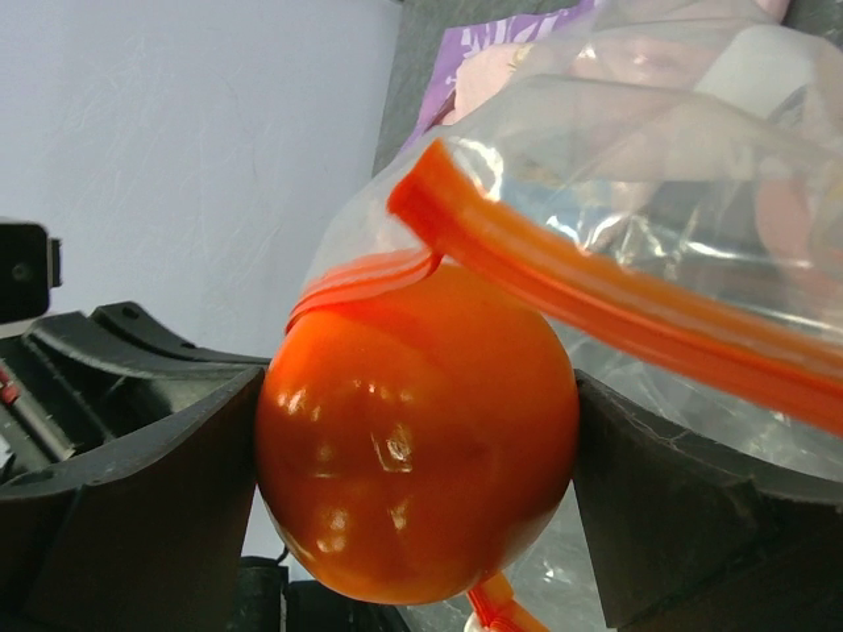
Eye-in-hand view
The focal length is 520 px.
> Jaw opening for the glossy orange at pixel <416, 440>? Measure in cm. Leave out the unit.
7.5
> Tell me the distance from the viewpoint to the glossy orange at pixel <416, 440>. Measure in cm. Leave out the unit.
10.3
